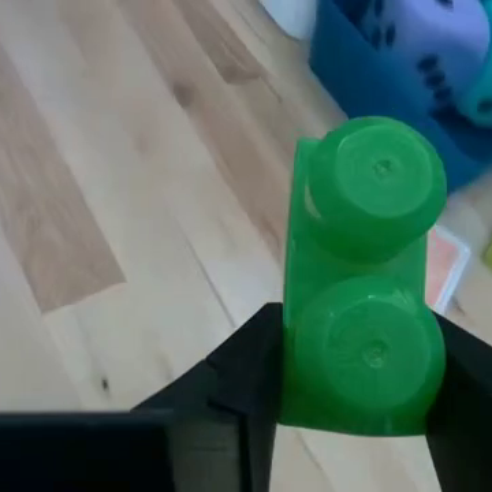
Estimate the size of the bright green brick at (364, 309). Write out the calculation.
Real span ≈ 5.8 cm
Edges: (361, 434), (371, 117)
Span in pixels = √((371 - 361)² + (434 - 117)²) = 317 px
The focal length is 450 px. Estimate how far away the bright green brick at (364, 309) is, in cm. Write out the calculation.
Depth = focal length · real span / span in pixels = 450 · 5.8 / 317 = 8.2 cm
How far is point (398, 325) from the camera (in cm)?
7.6
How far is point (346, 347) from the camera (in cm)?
7.6
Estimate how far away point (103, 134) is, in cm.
29.6
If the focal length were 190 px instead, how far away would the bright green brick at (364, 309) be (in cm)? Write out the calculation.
Depth = focal length · real span / span in pixels = 190 · 5.8 / 317 = 3.5 cm
